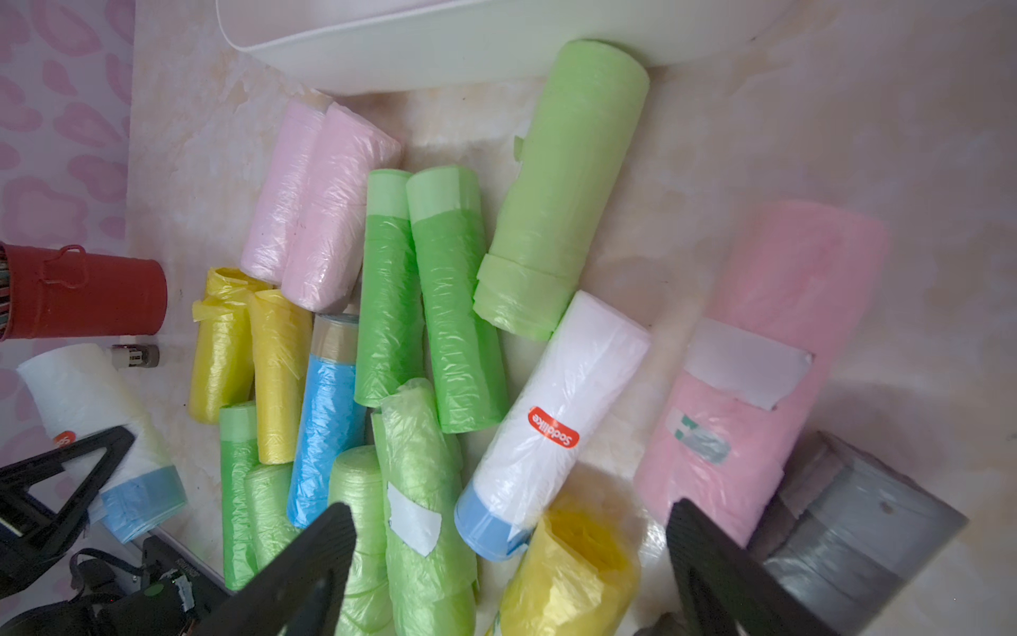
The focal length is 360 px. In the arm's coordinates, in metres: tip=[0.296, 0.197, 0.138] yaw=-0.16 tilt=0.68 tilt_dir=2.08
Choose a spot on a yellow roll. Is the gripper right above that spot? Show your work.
Yellow roll: pixel (280, 323)
Going straight down, the gripper lands at: (591, 437)
Offset right in the image ≈ -0.235 m
Offset up in the image ≈ 0.056 m
Image right, in the arm's axes = (cos(yaw), sin(yaw)) = (cos(-0.16), sin(-0.16)) = (0.987, -0.159)
Image up, in the arm's axes = (-sin(yaw), cos(yaw)) = (0.159, 0.987)
Move = offset right · image right + offset up · image up = -0.235 · (0.987, -0.159) + 0.056 · (0.159, 0.987) = (-0.223, 0.093) m
Goal = tip + move = (0.296, 0.197) + (-0.223, 0.093) = (0.073, 0.290) m
Distance to move = √((-0.223)² + 0.093²) = 0.242 m
Lined up (within 0.02 m)? 0.242 ≥ 0.02, so no
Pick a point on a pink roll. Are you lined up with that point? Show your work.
Pink roll: pixel (355, 149)
Going straight down, the gripper lands at: (591, 437)
Offset right in the image ≈ -0.152 m
Offset up in the image ≈ 0.165 m
Image right, in the arm's axes = (cos(yaw), sin(yaw)) = (cos(-0.16), sin(-0.16)) = (0.987, -0.159)
Image up, in the arm's axes = (-sin(yaw), cos(yaw)) = (0.159, 0.987)
Move = offset right · image right + offset up · image up = -0.152 · (0.987, -0.159) + 0.165 · (0.159, 0.987) = (-0.124, 0.187) m
Goal = tip + move = (0.296, 0.197) + (-0.124, 0.187) = (0.172, 0.384) m
Distance to move = √((-0.124)² + 0.187²) = 0.224 m
Lined up (within 0.02 m)? 0.224 ≥ 0.02, so no
